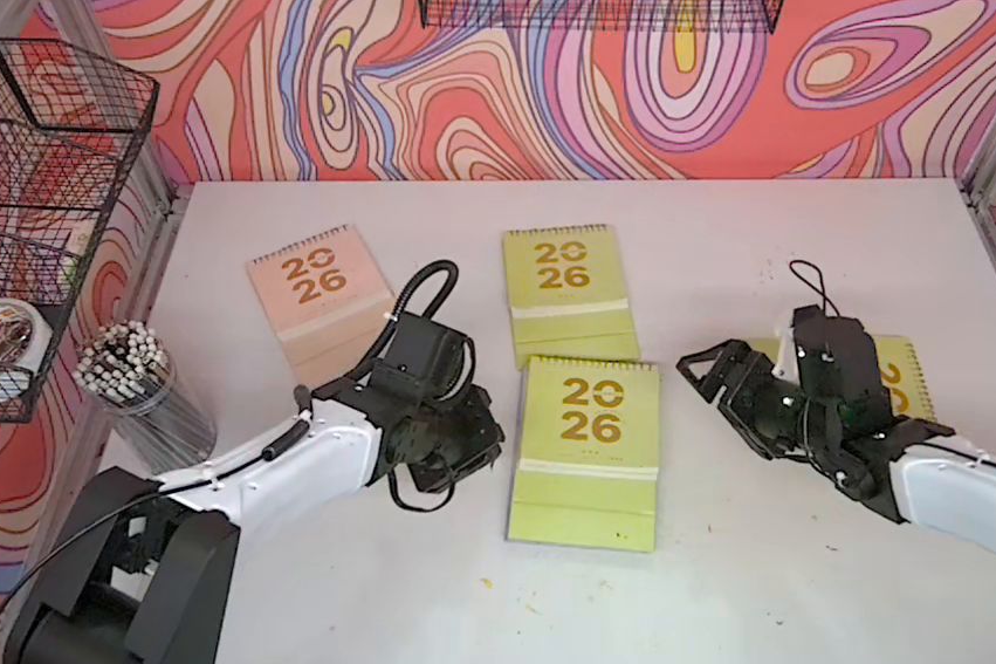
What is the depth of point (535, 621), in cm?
85.6
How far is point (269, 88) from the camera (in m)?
1.139
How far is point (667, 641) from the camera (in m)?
0.842
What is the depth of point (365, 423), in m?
0.632
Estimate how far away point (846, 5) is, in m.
1.044
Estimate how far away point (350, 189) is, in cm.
124.9
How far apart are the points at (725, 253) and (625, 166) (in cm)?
20.5
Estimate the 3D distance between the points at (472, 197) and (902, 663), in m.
0.794
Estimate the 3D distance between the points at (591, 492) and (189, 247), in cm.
66.1
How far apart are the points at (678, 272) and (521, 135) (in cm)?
29.2
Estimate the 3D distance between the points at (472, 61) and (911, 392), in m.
0.671
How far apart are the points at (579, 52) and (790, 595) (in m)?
0.684
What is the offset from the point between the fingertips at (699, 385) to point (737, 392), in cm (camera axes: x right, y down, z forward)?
1.5, -0.8, -10.9
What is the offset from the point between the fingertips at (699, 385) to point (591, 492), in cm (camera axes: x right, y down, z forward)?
-11.5, 11.3, -0.2
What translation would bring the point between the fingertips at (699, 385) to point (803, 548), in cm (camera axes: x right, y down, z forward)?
10.7, 16.9, -1.2
